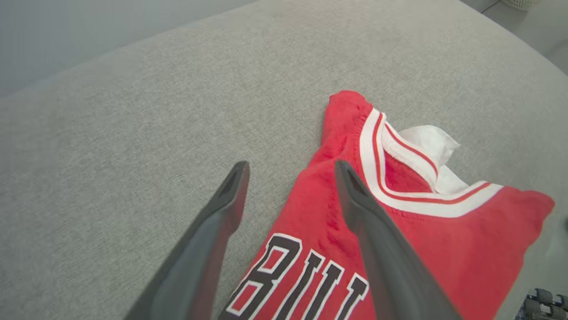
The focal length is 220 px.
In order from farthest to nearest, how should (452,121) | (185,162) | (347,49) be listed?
(347,49), (452,121), (185,162)

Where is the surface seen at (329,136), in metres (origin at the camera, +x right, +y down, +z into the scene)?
(0.040, -0.014, 0.187)

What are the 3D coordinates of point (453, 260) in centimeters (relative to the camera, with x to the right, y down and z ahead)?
(11.6, 7.4, 14.3)

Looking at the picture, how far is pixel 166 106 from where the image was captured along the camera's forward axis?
8.14 inches

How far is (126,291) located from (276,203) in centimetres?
11.5

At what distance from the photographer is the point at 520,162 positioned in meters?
0.23

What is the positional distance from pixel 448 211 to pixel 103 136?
0.29 metres

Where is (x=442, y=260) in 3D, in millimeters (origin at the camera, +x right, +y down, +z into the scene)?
(108, 74, 143)

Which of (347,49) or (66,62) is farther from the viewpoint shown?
(66,62)

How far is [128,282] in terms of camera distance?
13.8cm

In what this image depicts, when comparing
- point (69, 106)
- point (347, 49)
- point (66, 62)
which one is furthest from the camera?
point (66, 62)

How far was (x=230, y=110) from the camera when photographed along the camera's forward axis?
209mm

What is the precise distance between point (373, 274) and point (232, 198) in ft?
0.17

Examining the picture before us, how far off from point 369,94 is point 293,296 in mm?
205

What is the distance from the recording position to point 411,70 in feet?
0.87

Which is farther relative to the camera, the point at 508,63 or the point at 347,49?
the point at 508,63

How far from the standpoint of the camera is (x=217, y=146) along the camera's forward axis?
0.621ft

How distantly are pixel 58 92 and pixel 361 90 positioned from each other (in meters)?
0.32

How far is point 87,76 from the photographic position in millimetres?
227

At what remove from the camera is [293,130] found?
0.20 metres

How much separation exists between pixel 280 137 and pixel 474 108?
0.24 metres

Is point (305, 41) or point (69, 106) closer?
point (69, 106)

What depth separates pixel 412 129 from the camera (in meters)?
0.20
